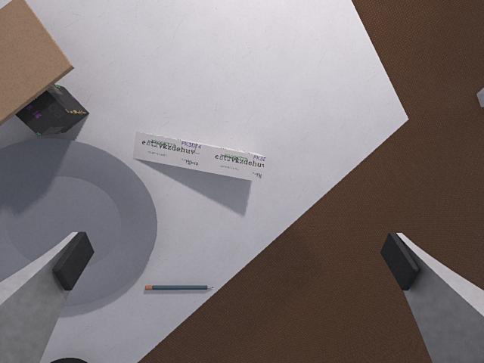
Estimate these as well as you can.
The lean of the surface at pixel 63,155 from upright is 79°.
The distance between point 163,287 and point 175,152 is 23.9 centimetres.
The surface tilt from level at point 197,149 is 14°.
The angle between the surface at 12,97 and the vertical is 51°.
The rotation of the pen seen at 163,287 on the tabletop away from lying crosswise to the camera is 11°.
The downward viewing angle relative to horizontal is 70°.
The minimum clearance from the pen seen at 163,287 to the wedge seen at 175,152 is 21.4 centimetres.
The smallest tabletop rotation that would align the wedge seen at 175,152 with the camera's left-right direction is 12°.
